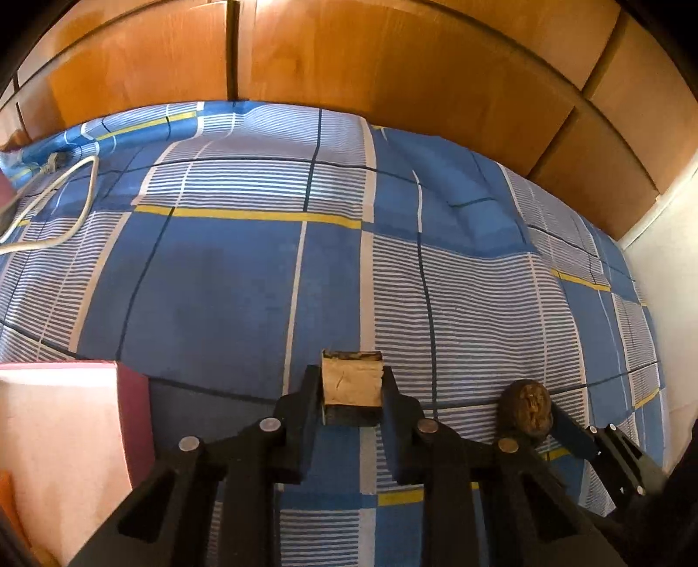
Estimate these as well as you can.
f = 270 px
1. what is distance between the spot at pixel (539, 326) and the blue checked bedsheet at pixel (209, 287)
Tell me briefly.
Roughly 20.8 cm.
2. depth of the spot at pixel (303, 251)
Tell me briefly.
Roughly 15.2 cm.
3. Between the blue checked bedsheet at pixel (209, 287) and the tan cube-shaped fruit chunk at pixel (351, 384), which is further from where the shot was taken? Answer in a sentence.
That would be the blue checked bedsheet.
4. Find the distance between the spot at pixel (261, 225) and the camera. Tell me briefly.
Around 15.5 cm.
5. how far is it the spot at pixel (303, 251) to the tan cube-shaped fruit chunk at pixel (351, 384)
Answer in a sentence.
I get 8.6 cm.
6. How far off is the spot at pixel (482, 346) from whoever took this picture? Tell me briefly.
About 14.8 cm.
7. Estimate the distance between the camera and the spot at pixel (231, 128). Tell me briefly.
Depth: 20.0 cm.
